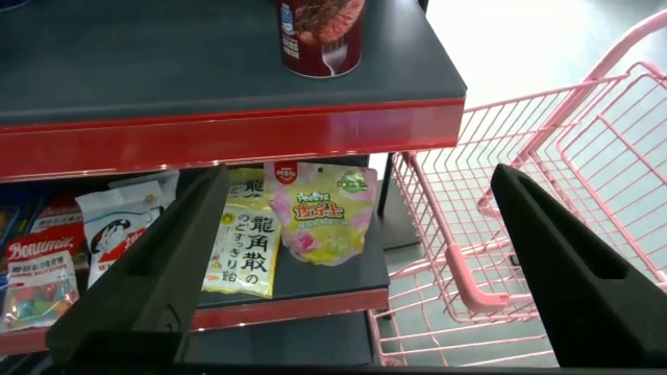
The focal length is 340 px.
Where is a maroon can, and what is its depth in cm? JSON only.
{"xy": [320, 24], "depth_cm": 24.3}
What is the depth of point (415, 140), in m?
0.303
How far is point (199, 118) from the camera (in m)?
0.252
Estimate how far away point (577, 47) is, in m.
1.910
